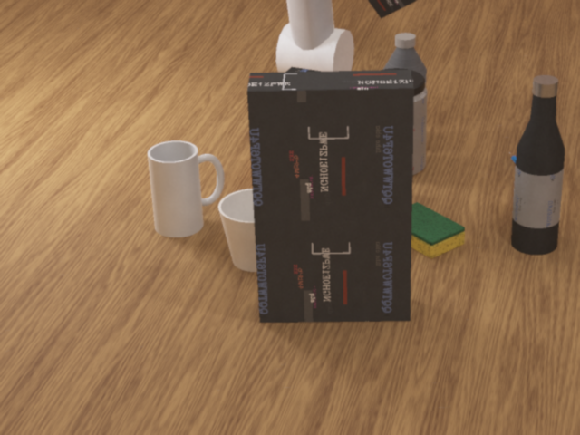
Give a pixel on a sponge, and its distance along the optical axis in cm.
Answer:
(434,232), 160.0 cm

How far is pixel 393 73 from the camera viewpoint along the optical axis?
135.8 cm

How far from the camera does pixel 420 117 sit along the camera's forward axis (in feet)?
5.751

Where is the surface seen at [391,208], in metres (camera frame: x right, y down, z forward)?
(0.114, -0.010, 1.395)

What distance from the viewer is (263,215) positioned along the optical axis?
4.608 ft

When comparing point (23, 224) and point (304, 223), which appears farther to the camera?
point (23, 224)

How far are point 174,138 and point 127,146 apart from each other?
0.248 ft

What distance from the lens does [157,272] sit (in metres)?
1.587

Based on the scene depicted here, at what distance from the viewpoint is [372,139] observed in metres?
1.354

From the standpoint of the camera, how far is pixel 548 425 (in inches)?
50.81

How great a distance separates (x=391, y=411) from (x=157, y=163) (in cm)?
49.5

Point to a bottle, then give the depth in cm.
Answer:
[538, 174], 153.6 cm

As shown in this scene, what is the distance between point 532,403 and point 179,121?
2.870 feet

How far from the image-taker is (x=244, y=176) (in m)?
1.816

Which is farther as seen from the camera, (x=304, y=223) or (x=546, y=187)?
(x=546, y=187)

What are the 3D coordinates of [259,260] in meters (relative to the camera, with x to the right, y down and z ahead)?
(-0.035, 0.050, 1.434)

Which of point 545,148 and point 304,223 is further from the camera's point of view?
point 545,148

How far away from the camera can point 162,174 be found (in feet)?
5.315

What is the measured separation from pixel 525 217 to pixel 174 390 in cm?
51.1
